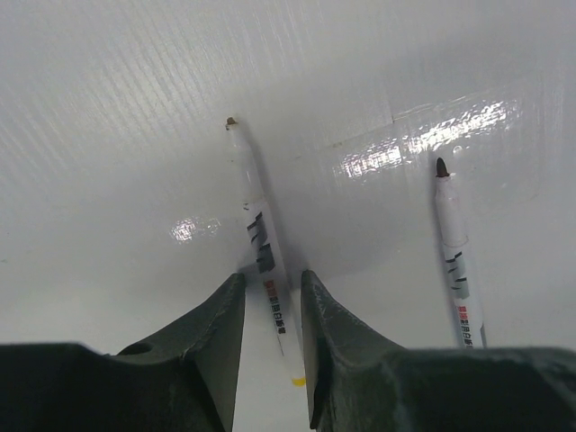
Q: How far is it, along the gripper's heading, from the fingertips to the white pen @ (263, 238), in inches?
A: Roughly 0.2 inches.
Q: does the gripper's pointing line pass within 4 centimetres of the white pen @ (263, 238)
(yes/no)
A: yes
